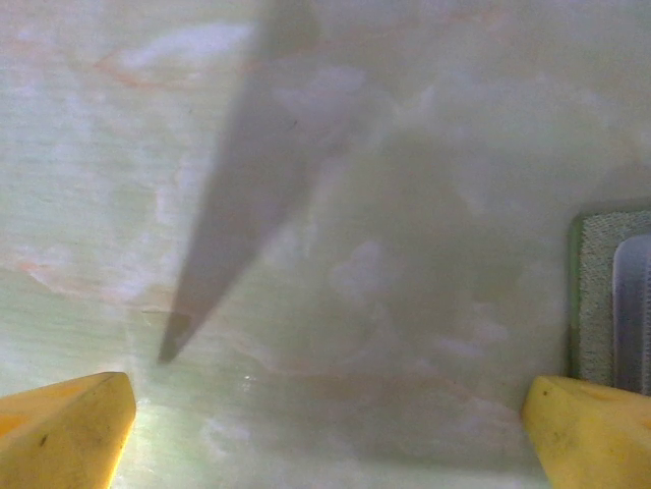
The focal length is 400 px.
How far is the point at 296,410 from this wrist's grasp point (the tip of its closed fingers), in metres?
0.013

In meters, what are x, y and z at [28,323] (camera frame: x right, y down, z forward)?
(-0.073, 0.020, 0.098)

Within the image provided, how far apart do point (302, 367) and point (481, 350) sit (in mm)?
42

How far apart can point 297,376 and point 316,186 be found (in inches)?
1.77

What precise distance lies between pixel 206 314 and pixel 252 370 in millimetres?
17

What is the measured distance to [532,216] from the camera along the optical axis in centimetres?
8.7

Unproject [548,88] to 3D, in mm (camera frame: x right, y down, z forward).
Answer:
(47, -33, 83)

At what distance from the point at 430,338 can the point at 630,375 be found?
4.6 centimetres

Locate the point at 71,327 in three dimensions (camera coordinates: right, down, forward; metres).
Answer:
(-0.062, 0.020, 0.097)

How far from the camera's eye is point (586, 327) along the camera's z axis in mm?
90

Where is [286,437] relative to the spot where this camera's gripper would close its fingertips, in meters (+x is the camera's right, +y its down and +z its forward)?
(-0.011, 0.018, 0.003)

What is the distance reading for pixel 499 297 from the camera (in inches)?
3.54

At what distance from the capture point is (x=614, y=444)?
68 mm

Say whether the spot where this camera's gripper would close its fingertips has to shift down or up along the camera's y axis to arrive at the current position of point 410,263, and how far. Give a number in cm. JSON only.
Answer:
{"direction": "up", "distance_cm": 2.5}

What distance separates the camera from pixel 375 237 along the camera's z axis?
3.54 inches

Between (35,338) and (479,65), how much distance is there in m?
0.122

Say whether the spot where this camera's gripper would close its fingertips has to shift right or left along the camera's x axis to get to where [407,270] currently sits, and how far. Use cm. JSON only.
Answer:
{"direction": "right", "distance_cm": 1.7}

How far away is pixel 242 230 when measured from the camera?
9.1 centimetres

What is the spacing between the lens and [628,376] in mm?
90

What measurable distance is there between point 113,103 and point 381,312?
7.7cm

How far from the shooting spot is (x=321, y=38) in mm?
85

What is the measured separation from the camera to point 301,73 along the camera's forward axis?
0.282 ft
